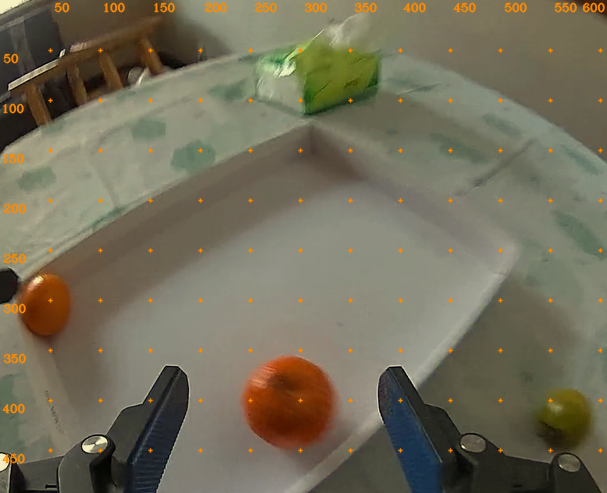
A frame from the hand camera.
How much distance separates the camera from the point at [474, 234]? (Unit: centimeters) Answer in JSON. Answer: {"answer_cm": 23.7}
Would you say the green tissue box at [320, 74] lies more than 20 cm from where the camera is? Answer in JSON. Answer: {"answer": true}
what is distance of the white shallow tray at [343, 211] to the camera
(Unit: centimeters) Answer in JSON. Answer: {"answer_cm": 27.1}
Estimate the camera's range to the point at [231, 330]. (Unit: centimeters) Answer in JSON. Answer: {"answer_cm": 19.9}
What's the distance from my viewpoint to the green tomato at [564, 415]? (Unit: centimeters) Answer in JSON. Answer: {"answer_cm": 13.3}
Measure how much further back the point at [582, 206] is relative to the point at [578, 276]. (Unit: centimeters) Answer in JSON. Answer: {"answer_cm": 6.4}
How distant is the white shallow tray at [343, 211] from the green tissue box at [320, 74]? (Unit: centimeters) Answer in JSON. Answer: {"answer_cm": 19.5}
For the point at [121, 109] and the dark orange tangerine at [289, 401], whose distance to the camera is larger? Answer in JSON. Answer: {"answer": "point at [121, 109]"}
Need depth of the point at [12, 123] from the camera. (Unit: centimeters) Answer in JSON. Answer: {"answer_cm": 141.1}
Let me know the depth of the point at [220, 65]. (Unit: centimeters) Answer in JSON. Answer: {"answer_cm": 53.8}
